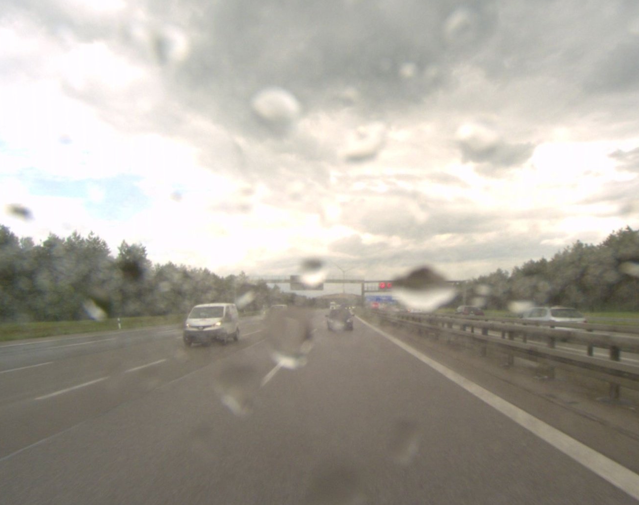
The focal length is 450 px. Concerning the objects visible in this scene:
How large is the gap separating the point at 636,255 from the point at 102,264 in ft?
264

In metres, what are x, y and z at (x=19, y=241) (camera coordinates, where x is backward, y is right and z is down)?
(-57.97, -37.53, -0.98)

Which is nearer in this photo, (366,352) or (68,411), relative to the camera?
(68,411)

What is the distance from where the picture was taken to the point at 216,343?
18194 mm

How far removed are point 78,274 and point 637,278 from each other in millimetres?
84278

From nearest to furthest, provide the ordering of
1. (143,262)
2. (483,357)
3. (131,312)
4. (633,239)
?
(483,357) < (131,312) < (143,262) < (633,239)

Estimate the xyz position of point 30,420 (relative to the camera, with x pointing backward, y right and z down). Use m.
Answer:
(-6.89, -4.54, 2.66)

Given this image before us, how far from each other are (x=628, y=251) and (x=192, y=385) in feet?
266

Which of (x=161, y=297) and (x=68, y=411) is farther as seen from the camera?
(x=161, y=297)

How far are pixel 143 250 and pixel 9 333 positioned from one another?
3753 cm

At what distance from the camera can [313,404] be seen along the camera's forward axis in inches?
289

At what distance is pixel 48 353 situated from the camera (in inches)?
722

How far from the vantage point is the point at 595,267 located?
77.3m

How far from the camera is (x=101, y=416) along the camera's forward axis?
23.2ft

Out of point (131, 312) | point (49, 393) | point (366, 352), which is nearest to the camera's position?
point (49, 393)

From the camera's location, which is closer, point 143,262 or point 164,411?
point 164,411

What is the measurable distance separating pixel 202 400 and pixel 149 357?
8887 mm

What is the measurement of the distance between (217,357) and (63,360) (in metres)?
5.54

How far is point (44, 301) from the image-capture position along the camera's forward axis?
172 ft

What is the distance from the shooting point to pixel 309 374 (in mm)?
10796

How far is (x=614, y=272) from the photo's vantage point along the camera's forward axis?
75175mm

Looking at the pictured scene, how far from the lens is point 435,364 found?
12.0 metres

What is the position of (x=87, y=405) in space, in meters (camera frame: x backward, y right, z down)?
(-7.93, -4.19, 2.80)
